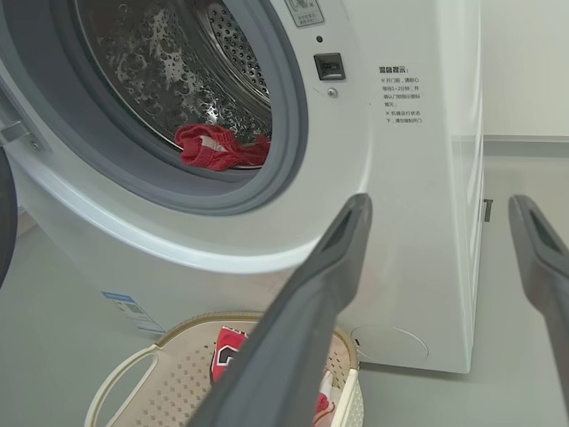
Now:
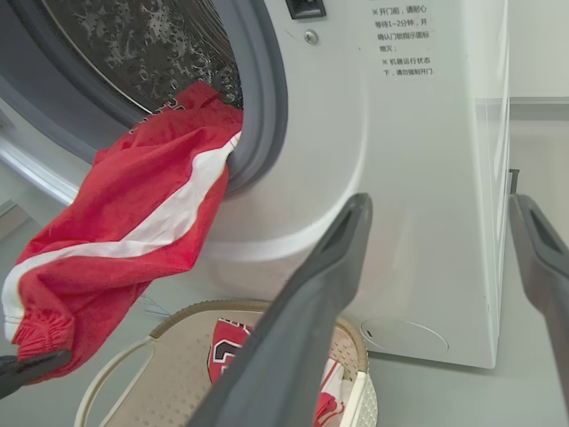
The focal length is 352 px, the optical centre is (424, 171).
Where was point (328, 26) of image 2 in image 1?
[346, 86]
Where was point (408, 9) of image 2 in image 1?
[406, 80]
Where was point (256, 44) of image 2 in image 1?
[289, 95]
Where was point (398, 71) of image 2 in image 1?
[397, 119]
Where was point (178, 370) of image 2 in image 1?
[176, 380]
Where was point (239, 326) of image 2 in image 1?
[241, 333]
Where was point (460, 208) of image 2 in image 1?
[440, 223]
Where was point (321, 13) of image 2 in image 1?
[341, 77]
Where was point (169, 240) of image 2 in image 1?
moved
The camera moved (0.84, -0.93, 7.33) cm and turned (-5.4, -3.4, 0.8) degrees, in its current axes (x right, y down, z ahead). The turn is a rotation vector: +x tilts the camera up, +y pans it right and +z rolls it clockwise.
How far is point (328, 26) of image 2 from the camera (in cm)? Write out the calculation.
Match in image 1: (346, 86)
Lens distortion: small
With the camera's turn undone = (346, 86) rotated by (5.4, 3.4, -0.8) degrees = (364, 52)
Parallax in x = 364 - 328 = 36 px
Pixels from centre = 364 - 424 = -60 px
Depth = (focal length × move right - pixels from centre × move ahead) / parallax = (352 × 0.84 - (-60) × 7.33) / 36 = (295.68 - (-439.8)) / 36 = 735.48 / 36 = 20.4 cm
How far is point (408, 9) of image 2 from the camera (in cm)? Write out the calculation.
Match in image 1: (406, 80)
Lens distortion: small
With the camera's turn undone = (406, 80) rotated by (5.4, 3.4, -0.8) degrees = (425, 44)
Parallax in y = 44 - 9 = 35 px
Pixels from centre = 44 - 171 = -127 px
Depth = (focal length × move down - pixels from centre × move ahead) / parallax = (352 × (-0.93) - (-127) × 7.33) / 35 = (-327.36 - (-930.91)) / 35 = 603.55 / 35 = 17.2 cm
